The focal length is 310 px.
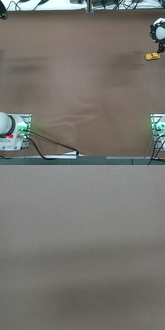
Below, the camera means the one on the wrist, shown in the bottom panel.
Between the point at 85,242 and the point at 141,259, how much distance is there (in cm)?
10.4

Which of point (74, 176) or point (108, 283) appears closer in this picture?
point (74, 176)

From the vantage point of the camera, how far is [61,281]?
1.842 feet

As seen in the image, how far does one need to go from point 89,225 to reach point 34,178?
12.0 cm

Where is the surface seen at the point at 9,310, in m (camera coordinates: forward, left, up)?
(0.579, 0.130, -0.115)

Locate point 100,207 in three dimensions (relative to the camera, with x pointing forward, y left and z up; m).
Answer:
(0.530, -0.032, 0.068)

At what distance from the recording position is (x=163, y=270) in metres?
0.546

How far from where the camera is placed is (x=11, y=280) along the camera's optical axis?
567 mm

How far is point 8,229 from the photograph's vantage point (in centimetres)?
54.7

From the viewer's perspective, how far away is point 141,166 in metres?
0.511

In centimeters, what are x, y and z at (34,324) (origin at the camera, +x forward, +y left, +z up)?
(58.2, 8.7, -13.9)

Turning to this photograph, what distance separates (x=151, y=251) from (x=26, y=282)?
0.229m

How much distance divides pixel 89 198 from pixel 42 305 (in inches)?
8.27

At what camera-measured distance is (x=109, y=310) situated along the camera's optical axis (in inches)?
22.36

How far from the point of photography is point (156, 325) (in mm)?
569

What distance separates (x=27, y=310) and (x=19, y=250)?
4.43 inches

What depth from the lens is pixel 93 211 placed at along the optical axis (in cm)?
53.2

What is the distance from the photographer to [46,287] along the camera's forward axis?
0.565 meters

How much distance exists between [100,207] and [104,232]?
0.043m
